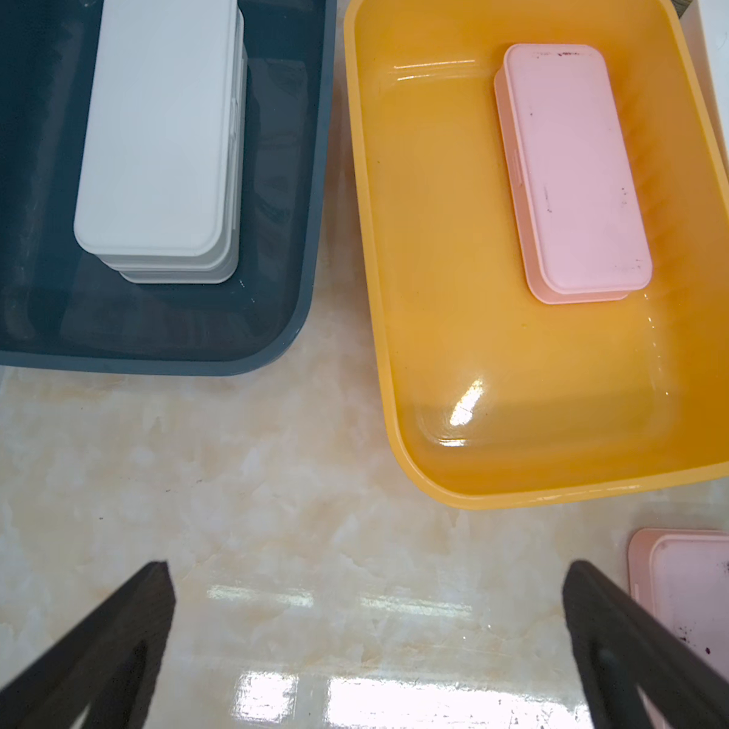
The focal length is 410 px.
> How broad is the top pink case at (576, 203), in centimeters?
approximately 9.1 cm
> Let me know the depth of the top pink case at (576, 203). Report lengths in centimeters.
approximately 30.7 cm
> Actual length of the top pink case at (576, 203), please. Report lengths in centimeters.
approximately 20.2 cm
